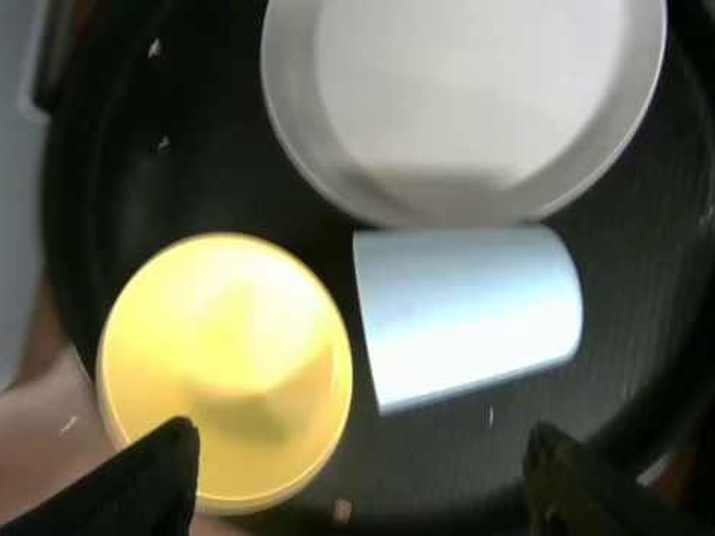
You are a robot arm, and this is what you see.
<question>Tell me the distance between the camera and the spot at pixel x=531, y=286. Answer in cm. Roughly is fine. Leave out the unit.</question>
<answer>18</answer>
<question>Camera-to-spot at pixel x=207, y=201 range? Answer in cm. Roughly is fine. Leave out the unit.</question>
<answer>27</answer>
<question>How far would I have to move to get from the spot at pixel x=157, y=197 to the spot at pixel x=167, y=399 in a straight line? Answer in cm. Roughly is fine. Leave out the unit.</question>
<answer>11</answer>
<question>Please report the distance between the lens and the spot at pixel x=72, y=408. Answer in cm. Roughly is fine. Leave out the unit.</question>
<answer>28</answer>
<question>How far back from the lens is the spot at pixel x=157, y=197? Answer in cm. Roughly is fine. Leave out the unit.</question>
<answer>27</answer>
